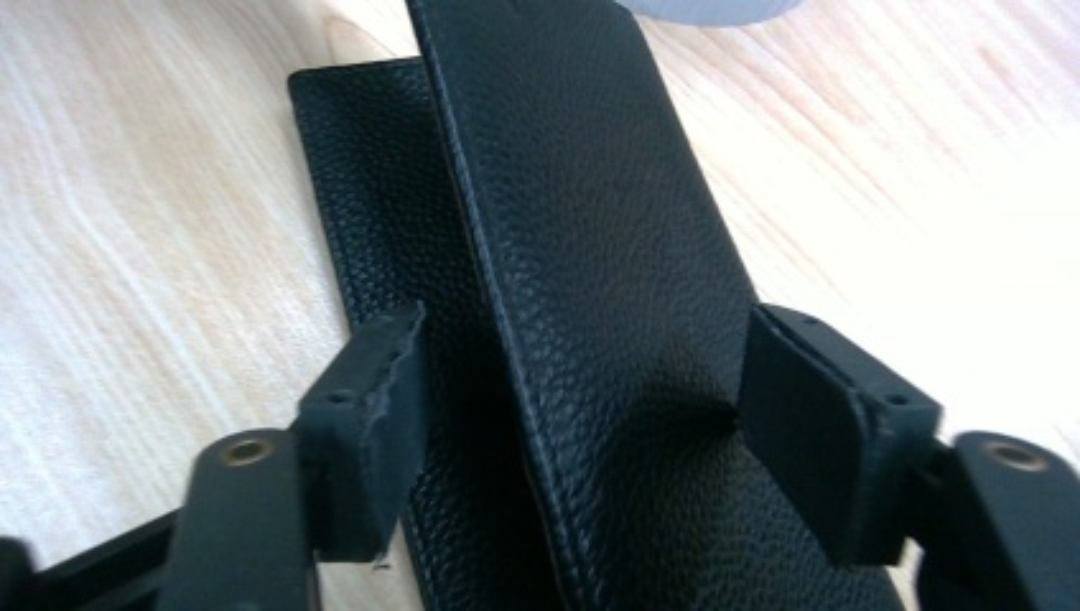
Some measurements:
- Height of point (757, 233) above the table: 0.0 cm
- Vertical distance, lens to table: 12.8 cm
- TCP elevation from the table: 2.5 cm
